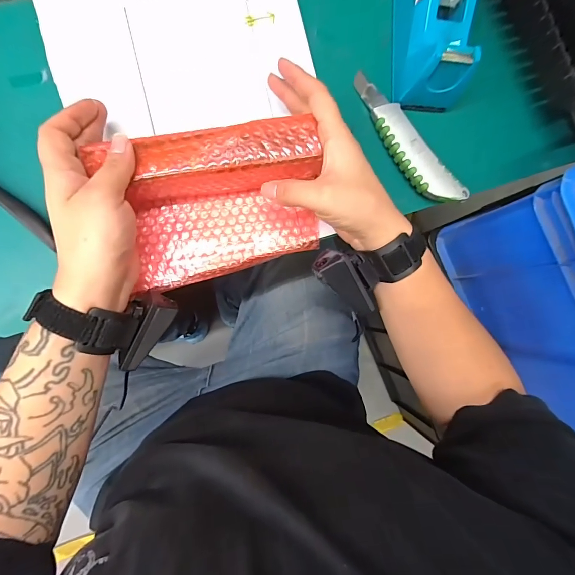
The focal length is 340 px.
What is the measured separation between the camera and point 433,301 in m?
0.299

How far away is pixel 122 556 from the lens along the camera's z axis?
0.192 m

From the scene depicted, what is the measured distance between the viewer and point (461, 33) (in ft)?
1.034

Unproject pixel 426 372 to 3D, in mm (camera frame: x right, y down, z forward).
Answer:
(132, 80, 321)

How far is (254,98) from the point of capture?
344mm

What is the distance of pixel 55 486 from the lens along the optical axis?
0.826 ft

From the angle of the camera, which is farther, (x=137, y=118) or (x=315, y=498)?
(x=137, y=118)

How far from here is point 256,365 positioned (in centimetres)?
48.9

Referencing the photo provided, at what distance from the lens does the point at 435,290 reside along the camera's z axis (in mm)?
300

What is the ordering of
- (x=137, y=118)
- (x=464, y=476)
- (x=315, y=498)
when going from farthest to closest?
(x=137, y=118) → (x=464, y=476) → (x=315, y=498)

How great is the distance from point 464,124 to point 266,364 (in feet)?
1.362

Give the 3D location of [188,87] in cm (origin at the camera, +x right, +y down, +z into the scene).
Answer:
(-9.8, -19.9, 33.7)

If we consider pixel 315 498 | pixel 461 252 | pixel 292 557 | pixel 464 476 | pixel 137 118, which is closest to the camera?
pixel 292 557

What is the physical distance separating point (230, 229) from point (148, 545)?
0.248 meters

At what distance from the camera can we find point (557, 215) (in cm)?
32.2

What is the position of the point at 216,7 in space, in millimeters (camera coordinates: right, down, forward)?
(-72, -282, 341)

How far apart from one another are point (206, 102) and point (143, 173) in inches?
4.81

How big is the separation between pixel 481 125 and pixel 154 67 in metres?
0.384

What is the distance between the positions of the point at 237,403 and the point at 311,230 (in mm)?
202

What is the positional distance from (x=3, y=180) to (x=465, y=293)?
0.584 m

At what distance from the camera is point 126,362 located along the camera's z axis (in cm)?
29.9

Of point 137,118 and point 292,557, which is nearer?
point 292,557
